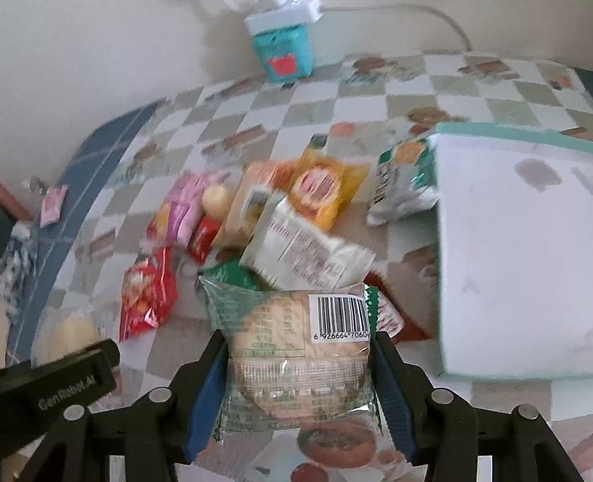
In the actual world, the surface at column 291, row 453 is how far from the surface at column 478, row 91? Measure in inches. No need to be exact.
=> Straight line: 18 inches.
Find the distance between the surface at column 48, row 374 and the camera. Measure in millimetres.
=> Roughly 77 millimetres from the viewpoint.
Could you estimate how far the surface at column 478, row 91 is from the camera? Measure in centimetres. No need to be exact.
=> Around 32 centimetres.
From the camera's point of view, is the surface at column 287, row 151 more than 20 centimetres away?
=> Yes.
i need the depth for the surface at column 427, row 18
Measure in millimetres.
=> Estimated at 367 millimetres.
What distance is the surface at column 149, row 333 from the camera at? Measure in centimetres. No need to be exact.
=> Roughly 26 centimetres from the viewpoint.
